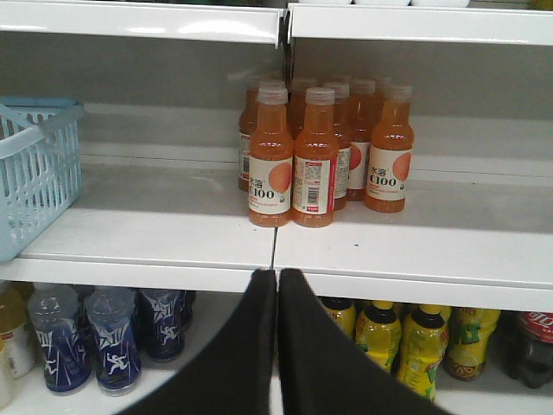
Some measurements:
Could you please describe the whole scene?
White shelves hold a group of orange bottles with C100 labels near the middle, with a pale blue basket at the left. On the level below there are dark blue bottles or cans on the left, yellow containers towards the right, and a dark bottle with a red label at the far right. A dark, blurry object rises from the bottom of the view in front of the shelves.

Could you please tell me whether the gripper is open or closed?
The gripper appears to be closed.

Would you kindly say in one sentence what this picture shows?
It shows white shelves stocked with bottled and canned drinks, along with a light blue basket, seen from a camera on a robot's wrist or a hand-held gripper.

How far back from the lens is the point seen at column 531, row 345 (centimetres)? Reply in plain English.
It's about 71.5cm away.

Give me the depth of the surface at column 225, row 73. I need it in centimetres. Reply in plain English.
Estimated at 78.1cm.

does the surface at column 278, row 180 sit further than 100cm away from the lens
Reply YES or NO.
NO

